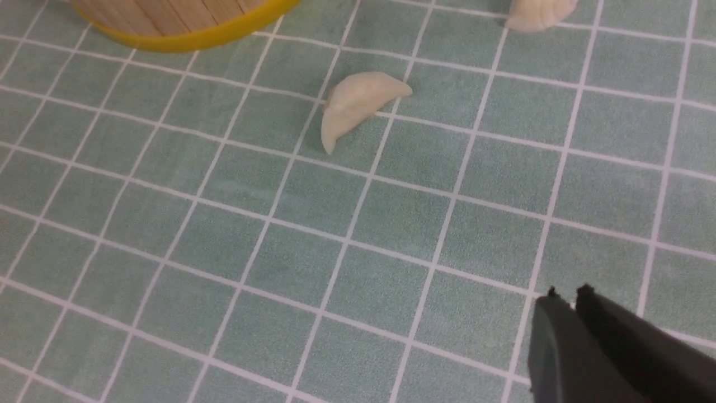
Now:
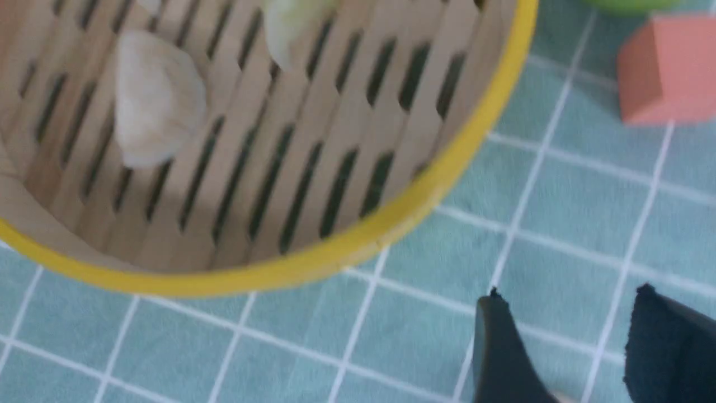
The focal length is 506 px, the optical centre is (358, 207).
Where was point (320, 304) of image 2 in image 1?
[237, 54]
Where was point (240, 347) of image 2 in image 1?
[185, 83]
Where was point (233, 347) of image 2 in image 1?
[181, 84]
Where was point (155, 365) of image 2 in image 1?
[131, 100]
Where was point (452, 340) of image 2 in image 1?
[318, 61]
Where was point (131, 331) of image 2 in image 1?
[119, 84]
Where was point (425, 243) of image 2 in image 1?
[306, 12]
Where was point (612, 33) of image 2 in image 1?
out of view
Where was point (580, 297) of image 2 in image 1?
[401, 27]
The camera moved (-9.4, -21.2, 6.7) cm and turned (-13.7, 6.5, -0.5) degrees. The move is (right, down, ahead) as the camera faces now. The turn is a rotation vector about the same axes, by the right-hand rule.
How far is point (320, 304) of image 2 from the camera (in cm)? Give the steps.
Match in image 1: (237, 54)
Lens distortion: small
Corrected for the turn = (237, 54) rotated by (13.7, -6.5, 0.5) degrees = (158, -102)
Shift in y = -102 - 304 = -406 px
Pixels from centre = -102 - 207 = -309 px
Depth = (focal length × move down - pixels from centre × move ahead) / shift = (506 × (-21.2) - (-309) × 6.7) / (-406) = (-10727.2 - (-2070.3)) / (-406) = -8656.9 / (-406) = 21.3 cm
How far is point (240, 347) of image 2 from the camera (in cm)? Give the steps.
Match in image 1: (185, 83)
Lens distortion: small
Corrected for the turn = (185, 83) rotated by (13.7, -6.5, 0.5) degrees = (99, -69)
Shift in y = -69 - 347 = -416 px
Pixels from centre = -69 - 207 = -276 px
Depth = (focal length × move down - pixels from centre × move ahead) / shift = (506 × (-21.2) - (-276) × 6.7) / (-416) = (-10727.2 - (-1849.2)) / (-416) = -8878 / (-416) = 21.3 cm
